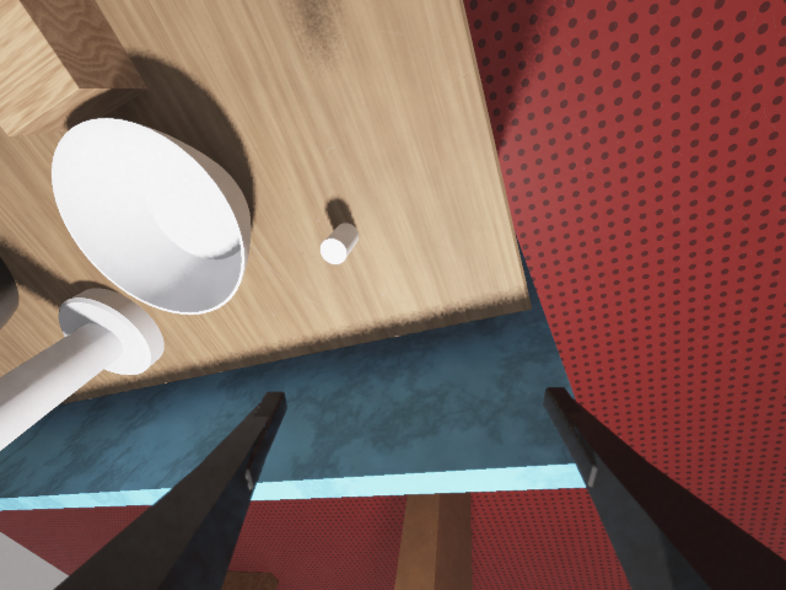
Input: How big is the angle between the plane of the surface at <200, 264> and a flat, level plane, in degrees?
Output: 60
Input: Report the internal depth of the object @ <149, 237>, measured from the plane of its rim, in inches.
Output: 1.8
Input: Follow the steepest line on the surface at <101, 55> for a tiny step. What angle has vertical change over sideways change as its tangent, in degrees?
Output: 90
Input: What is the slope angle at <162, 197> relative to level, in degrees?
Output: 0
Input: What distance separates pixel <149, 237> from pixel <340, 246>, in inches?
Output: 6.3
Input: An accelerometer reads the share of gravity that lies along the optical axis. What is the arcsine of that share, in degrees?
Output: 58
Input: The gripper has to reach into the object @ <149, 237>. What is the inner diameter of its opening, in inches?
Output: 4.8
